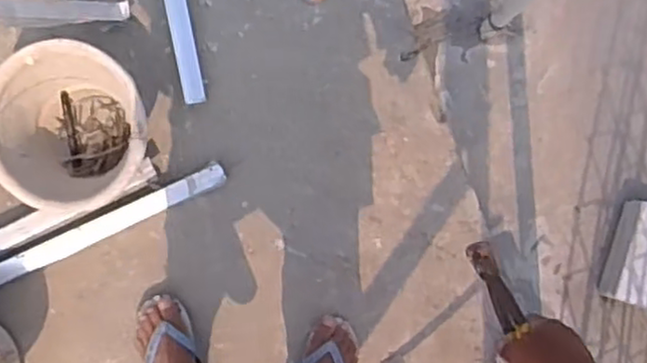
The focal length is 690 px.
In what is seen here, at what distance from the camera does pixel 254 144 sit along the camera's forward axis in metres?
1.287

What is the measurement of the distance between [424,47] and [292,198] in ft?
1.297

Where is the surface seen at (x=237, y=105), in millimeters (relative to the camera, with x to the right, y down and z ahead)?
(-158, -138, 1280)

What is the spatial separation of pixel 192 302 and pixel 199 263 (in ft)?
0.238

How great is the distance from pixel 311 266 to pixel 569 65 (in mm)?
687

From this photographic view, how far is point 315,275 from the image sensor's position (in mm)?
1301

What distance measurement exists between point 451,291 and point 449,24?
0.544 metres

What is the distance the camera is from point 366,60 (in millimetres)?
1323

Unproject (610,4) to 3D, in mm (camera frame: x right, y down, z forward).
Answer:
(607, -374, 1480)

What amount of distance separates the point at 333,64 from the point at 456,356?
60.6 centimetres

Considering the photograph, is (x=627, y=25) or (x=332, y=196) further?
(x=627, y=25)

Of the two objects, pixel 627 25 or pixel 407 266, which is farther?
pixel 627 25

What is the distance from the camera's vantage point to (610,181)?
57.59 inches

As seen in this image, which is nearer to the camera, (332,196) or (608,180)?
(332,196)

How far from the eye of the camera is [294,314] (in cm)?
129.5

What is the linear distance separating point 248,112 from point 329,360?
48.1cm

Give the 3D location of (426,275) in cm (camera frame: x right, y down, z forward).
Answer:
(19.8, 18.3, 131.9)

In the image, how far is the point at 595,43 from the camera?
4.823 feet

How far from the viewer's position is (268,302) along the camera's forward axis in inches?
50.89

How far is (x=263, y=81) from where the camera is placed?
1298 mm

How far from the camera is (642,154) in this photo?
1476mm
